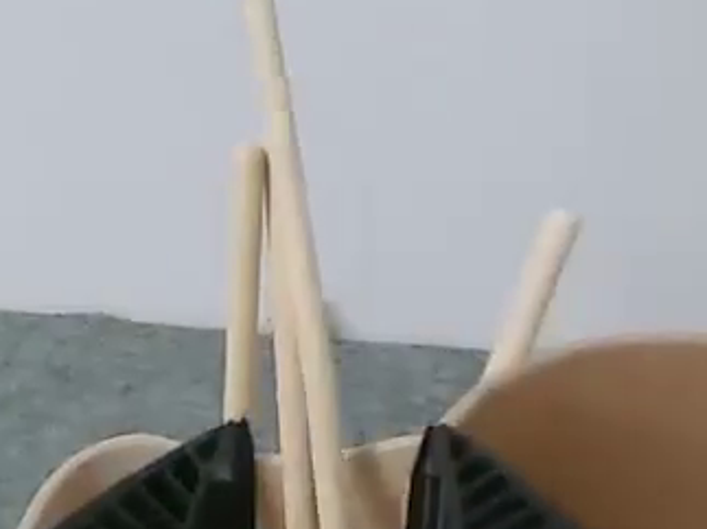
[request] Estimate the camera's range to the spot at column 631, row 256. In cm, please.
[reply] Approx. 43.0 cm
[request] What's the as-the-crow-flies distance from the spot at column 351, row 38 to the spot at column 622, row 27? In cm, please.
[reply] Approx. 10.6 cm
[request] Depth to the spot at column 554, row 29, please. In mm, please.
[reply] Approx. 379 mm
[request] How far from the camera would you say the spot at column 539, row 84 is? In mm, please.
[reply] Approx. 394 mm
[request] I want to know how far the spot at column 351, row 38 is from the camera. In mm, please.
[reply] Approx. 404 mm
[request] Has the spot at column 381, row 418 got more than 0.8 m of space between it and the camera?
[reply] No
